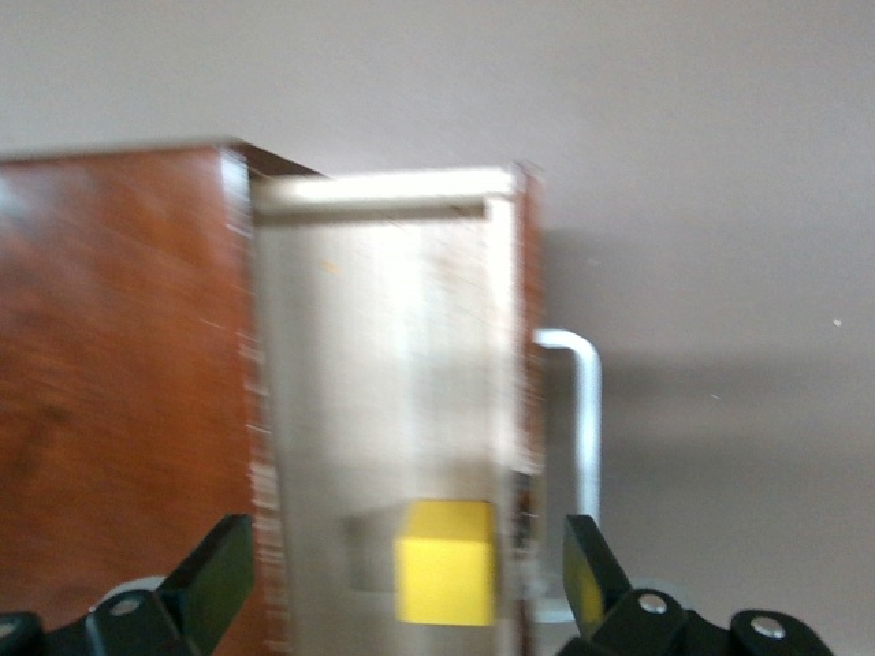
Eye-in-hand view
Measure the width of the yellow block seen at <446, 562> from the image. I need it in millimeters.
51 millimeters, roughly.
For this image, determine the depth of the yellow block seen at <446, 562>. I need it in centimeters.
Approximately 26.7 centimeters.
